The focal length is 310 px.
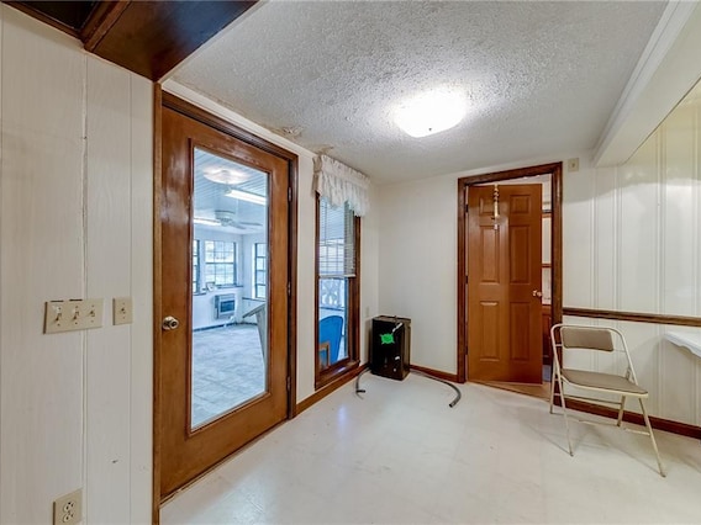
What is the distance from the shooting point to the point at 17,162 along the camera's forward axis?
3.39 feet

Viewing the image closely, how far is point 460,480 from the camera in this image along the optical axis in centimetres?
180

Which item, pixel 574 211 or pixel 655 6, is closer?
pixel 655 6

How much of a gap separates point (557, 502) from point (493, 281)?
206 cm

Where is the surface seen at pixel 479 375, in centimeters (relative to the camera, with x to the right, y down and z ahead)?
(136, 120, 335)

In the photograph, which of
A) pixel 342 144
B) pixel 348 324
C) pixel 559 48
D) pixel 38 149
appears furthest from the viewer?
pixel 348 324

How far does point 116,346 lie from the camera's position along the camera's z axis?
4.22ft

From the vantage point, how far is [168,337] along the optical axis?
166 centimetres

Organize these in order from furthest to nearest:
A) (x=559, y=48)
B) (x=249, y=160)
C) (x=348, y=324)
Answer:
1. (x=348, y=324)
2. (x=249, y=160)
3. (x=559, y=48)

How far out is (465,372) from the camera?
3296 millimetres

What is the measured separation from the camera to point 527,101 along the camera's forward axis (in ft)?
6.13

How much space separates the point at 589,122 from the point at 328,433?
2814mm

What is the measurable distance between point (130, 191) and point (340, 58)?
3.72 ft

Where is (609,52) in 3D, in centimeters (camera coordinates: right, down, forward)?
(117, -95, 145)

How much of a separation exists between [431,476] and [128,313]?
5.99 feet

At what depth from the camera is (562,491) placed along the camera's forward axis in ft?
5.66

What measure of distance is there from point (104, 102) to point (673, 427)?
13.1ft

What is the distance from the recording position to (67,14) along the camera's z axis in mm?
1082

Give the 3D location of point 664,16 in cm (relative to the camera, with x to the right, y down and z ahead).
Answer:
(119, -94, 123)

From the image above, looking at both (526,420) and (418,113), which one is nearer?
(418,113)

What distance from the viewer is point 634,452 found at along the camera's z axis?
2085 mm

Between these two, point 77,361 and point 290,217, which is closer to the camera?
point 77,361

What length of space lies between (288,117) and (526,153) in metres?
2.04
